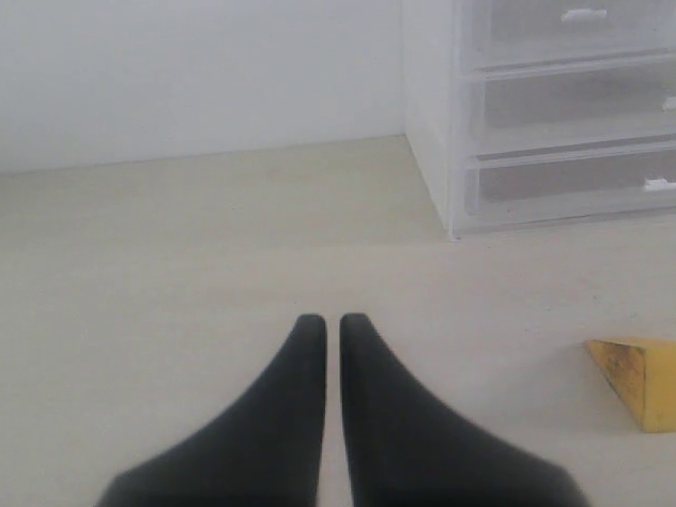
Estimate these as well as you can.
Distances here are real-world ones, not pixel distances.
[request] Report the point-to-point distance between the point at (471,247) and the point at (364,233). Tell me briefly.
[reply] Looks like 9.9 cm.
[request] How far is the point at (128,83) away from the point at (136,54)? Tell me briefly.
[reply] roughly 3.8 cm
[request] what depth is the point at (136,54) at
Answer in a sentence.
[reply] The camera is 59.7 cm from the point at (136,54).
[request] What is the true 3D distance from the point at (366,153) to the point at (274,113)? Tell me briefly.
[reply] Around 12.4 cm.
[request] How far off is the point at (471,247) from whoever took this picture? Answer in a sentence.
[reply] Its depth is about 46.4 cm.
